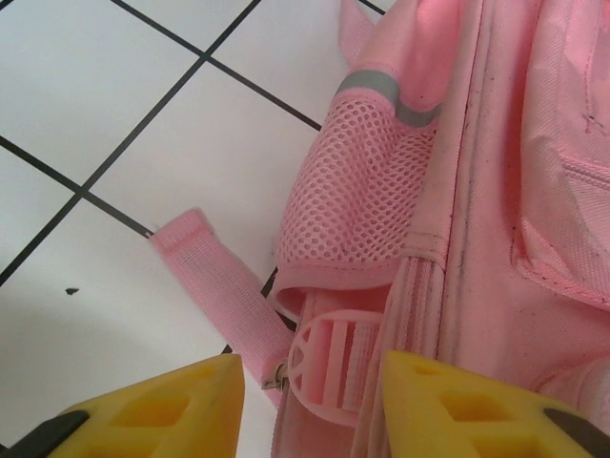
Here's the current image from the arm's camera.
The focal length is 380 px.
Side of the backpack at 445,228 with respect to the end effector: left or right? right
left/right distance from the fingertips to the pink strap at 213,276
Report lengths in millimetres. left: 45 millimetres
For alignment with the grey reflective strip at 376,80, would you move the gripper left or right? right
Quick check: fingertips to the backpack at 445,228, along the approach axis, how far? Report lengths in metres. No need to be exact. 0.03 metres
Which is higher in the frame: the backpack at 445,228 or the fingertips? the backpack at 445,228
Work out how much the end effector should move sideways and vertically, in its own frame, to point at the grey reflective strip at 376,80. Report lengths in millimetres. right: 25 millimetres, up: 60 millimetres
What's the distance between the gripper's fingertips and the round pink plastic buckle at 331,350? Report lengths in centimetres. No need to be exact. 3 centimetres
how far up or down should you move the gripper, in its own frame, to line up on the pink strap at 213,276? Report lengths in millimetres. down: 24 millimetres
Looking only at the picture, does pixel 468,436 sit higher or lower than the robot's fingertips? lower
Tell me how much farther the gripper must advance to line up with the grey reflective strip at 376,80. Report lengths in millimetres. 90 millimetres
